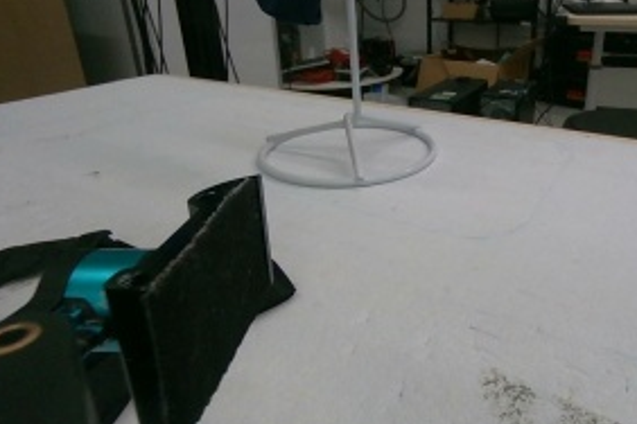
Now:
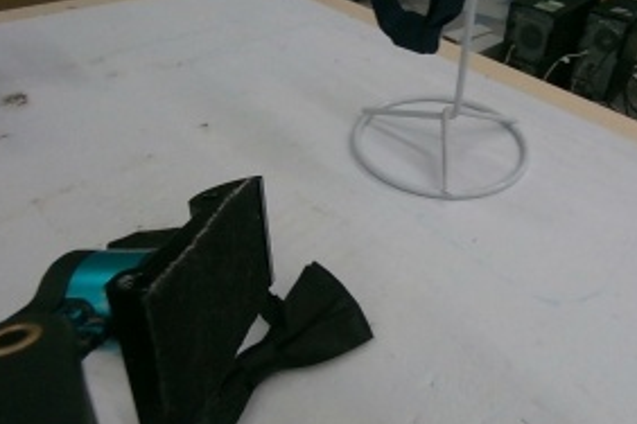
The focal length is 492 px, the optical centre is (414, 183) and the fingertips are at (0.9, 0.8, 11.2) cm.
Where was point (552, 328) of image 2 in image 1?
[485, 256]
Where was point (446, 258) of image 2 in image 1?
[367, 225]
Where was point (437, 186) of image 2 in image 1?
[349, 179]
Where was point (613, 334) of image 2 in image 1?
[547, 250]
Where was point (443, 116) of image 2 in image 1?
[346, 124]
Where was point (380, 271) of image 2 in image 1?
[299, 245]
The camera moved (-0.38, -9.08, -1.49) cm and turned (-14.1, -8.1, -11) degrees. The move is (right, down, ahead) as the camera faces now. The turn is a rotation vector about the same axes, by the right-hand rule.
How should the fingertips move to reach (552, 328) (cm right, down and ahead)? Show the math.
Match in image 1: (485, 256)
Lens distortion: small
With the camera's turn undone = (485, 256) rotated by (14.1, 8.1, 11) degrees = (553, 154)
Parallax in y = 154 - 328 = -174 px
Pixels from centre = 154 - 183 = -29 px
Depth = (focal length * move down - pixels from centre * move ahead) / parallax = (492 * (-9.08) - (-29) * (-1.49)) / (-174) = (-4467.36 - 43.21) / (-174) = -4510.57 / (-174) = 25.9 cm
Right of the camera = (x - centre x) * depth / focal length = (552 - 414) * 25.9 / 492 = 7.3 cm
Down from the camera = (y - centre y) * depth / focal length = (328 - 183) * 25.9 / 492 = 7.6 cm
Offset = (right, down, depth) - fingertips = (7.3, 7.6, 25.9) - (0.9, 0.8, 11.2) = (6.4, 6.8, 14.7) cm
Would the fingertips close on that exact spot? no
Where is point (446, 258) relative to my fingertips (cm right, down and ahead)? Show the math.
Match in image 1: (367, 225)
Lens distortion: small
With the camera's turn undone = (367, 225) rotated by (14.1, 8.1, 11) degrees = (441, 101)
Parallax in y = 101 - 258 = -157 px
Pixels from centre = 101 - 183 = -82 px
Depth = (focal length * move down - pixels from centre * move ahead) / parallax = (492 * (-9.08) - (-82) * (-1.49)) / (-157) = (-4467.36 - 122.18) / (-157) = -4589.54 / (-157) = 29.2 cm
Right of the camera = (x - centre x) * depth / focal length = (446 - 414) * 29.2 / 492 = 1.9 cm
Down from the camera = (y - centre y) * depth / focal length = (258 - 183) * 29.2 / 492 = 4.5 cm
Offset = (right, down, depth) - fingertips = (1.9, 4.5, 29.2) - (0.9, 0.8, 11.2) = (1.0, 3.7, 18.0) cm
Would the fingertips close on that exact spot? no
